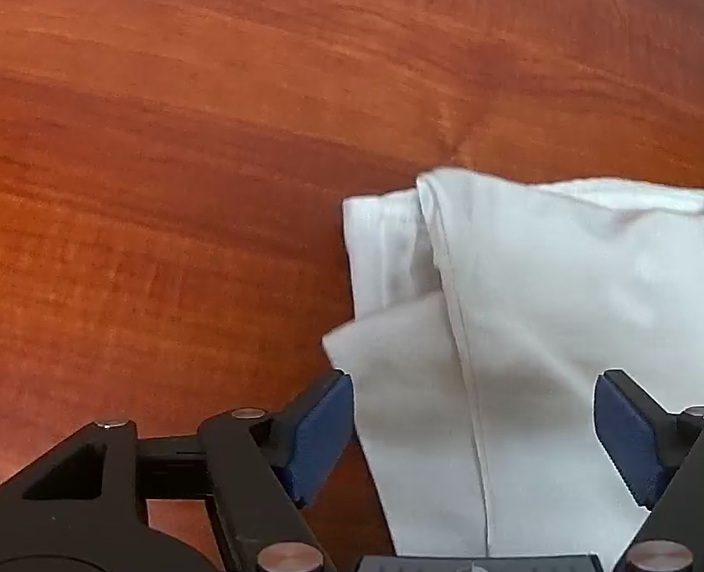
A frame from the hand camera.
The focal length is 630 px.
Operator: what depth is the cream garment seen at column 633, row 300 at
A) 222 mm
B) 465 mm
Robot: A
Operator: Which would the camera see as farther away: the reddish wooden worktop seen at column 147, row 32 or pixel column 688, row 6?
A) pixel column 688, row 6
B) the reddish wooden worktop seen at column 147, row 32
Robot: A
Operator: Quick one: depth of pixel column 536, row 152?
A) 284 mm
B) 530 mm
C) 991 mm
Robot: A
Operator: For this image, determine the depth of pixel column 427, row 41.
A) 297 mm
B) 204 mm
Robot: A
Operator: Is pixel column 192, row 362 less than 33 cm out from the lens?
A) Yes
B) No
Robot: A
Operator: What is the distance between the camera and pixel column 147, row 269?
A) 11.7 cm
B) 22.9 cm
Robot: B
